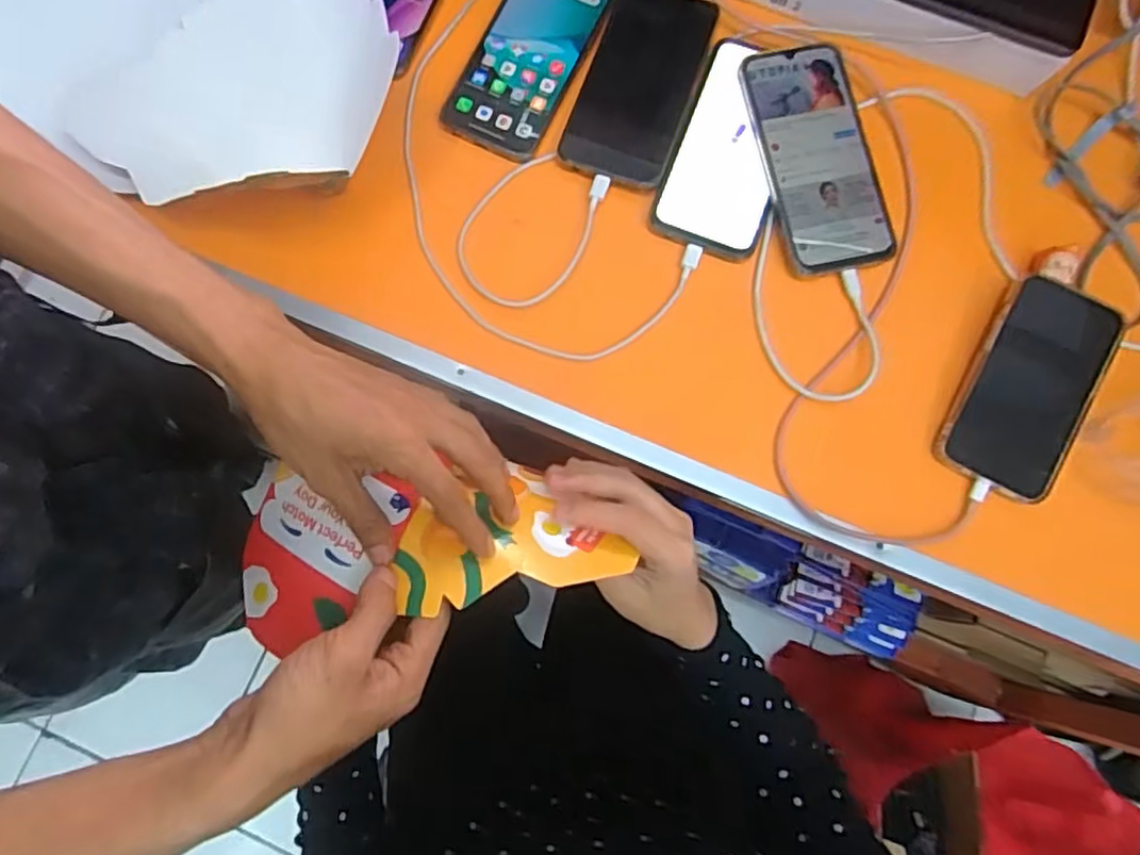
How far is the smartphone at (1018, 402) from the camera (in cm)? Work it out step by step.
Edge pixels: (1075, 288), (982, 480)
Physical size parallel to the image plane ≈ 14.3 cm
Apparent size = sqrt((1075 - 982)^2 + (480 - 288)^2) = 213 px
Focal length ≈ 690 px
Distance = focal length * physical size / apparent size = 690 * 14.3 / 213 = 46.3 cm
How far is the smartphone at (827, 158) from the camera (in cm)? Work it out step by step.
Edge pixels: (782, 50), (847, 270)
Physical size parallel to the image plane ≈ 16.7 cm
Apparent size = sqrt((847 - 782)^2 + (270 - 50)^2) = 229 px
Distance = focal length * physical size / apparent size = 690 * 16.7 / 229 = 50.3 cm
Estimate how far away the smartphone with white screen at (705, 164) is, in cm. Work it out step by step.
Edge pixels: (757, 48), (687, 243)
Physical size parallel to the image plane ≈ 15.3 cm
Apparent size = sqrt((757 - 687)^2 + (243 - 48)^2) = 207 px
Distance = focal length * physical size / apparent size = 690 * 15.3 / 207 = 51.0 cm
